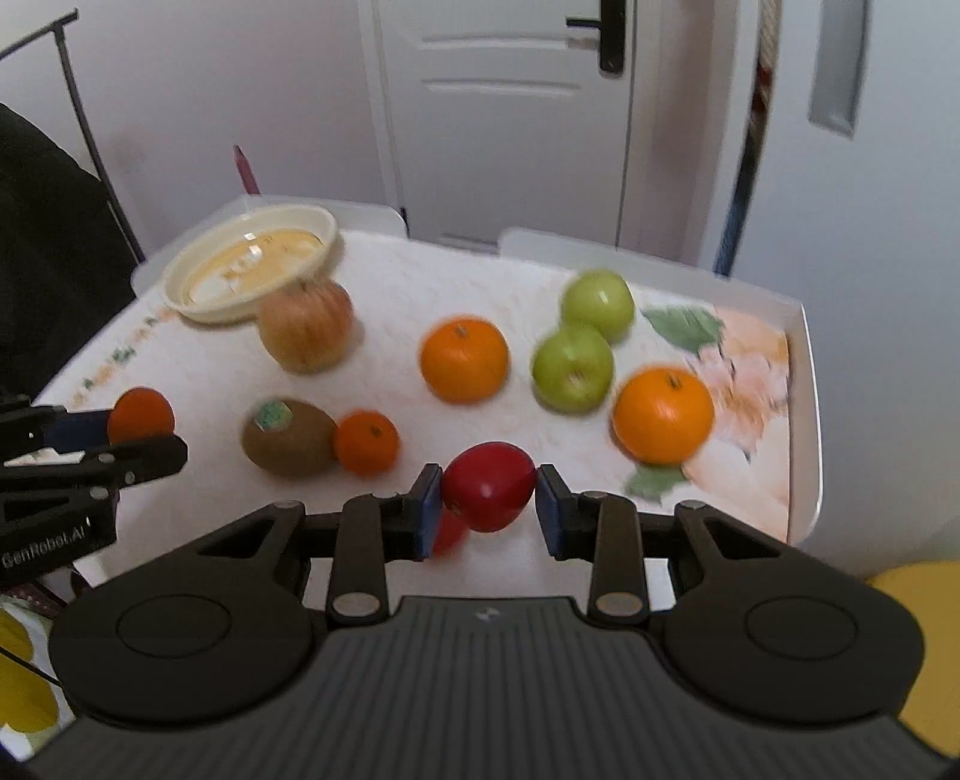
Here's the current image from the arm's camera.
### Size comparison in the real world: which is bigger, the kiwi or the red fruit at column 489, row 486?
the kiwi

### To reach the kiwi, which way would the red fruit at column 489, row 486 need to slide across the image, right or left?
left

### depth check: moving the kiwi to the red fruit at column 489, row 486, does it go closer to the camera or farther from it?
closer

